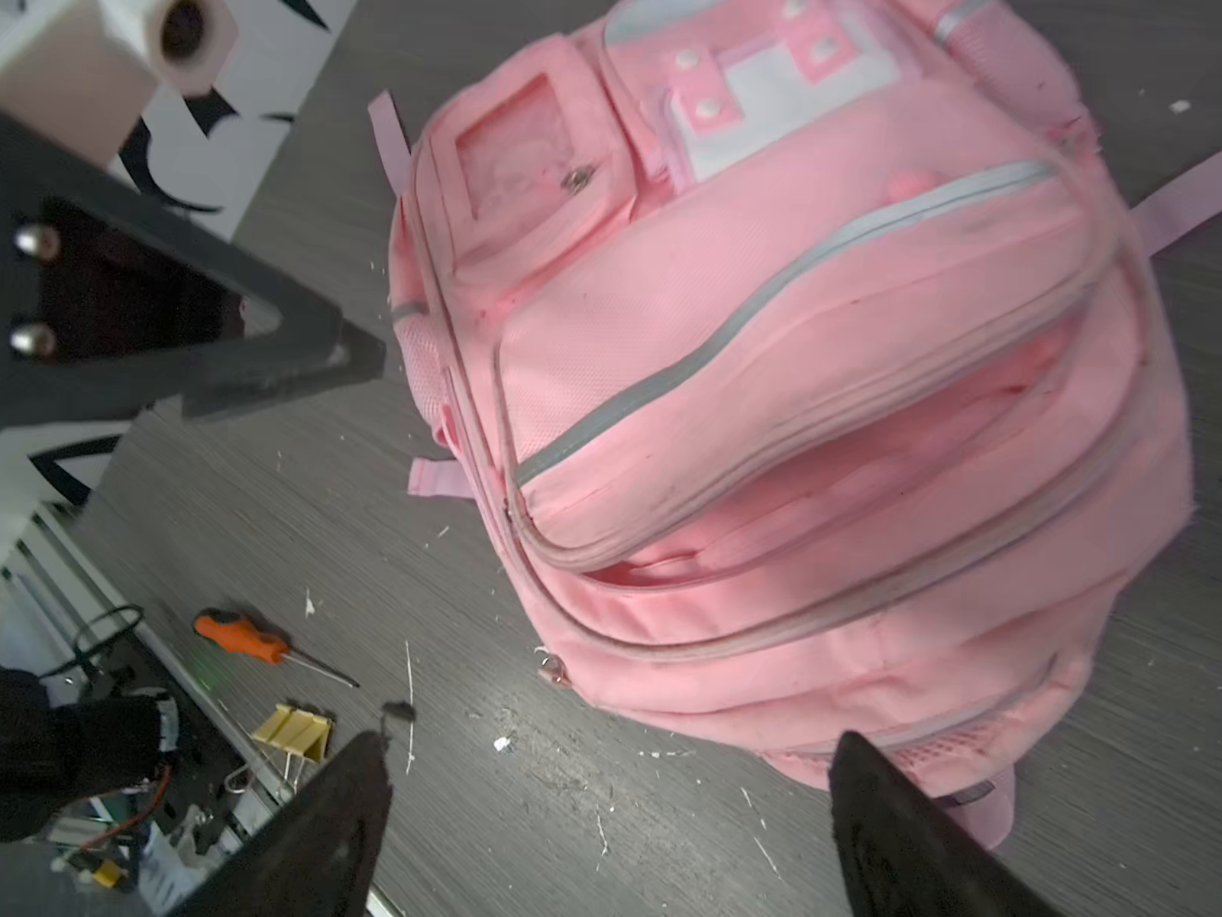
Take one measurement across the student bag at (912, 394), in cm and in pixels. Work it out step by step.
Real size ≈ 38.8 cm
Opposite edges: (396, 207), (1192, 497)
Size in the image = √((1192 - 396)² + (497 - 207)²) = 847 px
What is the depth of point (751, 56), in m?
0.251
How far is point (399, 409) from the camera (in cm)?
41.4
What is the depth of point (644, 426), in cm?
19.1
